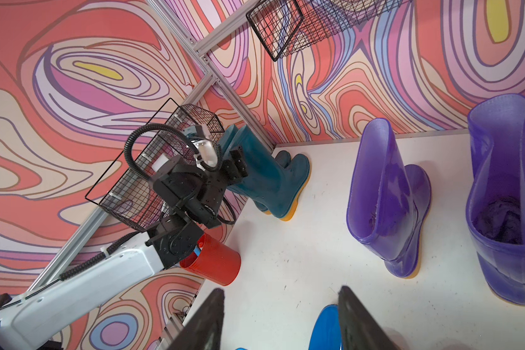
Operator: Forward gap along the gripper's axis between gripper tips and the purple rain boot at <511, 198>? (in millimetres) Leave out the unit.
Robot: 194
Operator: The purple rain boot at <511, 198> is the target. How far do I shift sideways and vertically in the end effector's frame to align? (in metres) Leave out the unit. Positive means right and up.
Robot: 0.322, -0.069
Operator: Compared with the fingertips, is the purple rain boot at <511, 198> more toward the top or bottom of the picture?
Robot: top
